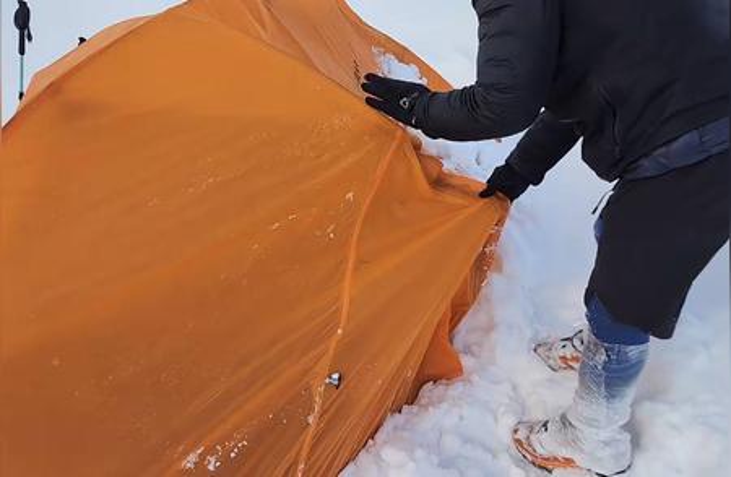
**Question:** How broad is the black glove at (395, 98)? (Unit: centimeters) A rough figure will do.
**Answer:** 11 centimeters, roughly.

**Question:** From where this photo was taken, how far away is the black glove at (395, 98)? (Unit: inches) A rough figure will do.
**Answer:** Depth: 147 inches.

